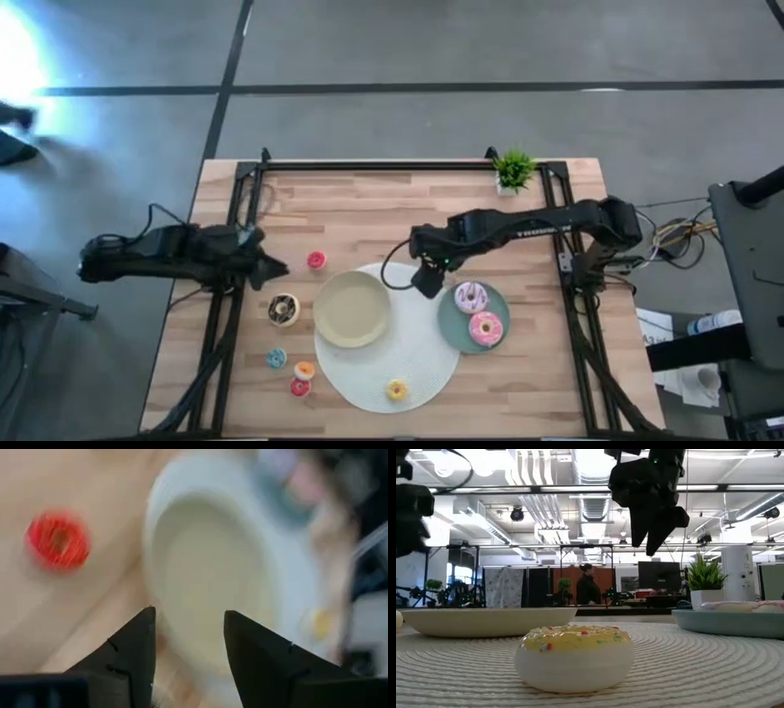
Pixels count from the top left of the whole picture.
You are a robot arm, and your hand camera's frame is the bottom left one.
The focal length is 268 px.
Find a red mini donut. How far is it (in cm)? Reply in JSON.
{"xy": [58, 541], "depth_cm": 19.6}
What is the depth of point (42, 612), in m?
0.184
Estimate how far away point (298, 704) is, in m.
0.059
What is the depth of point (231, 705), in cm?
26.0
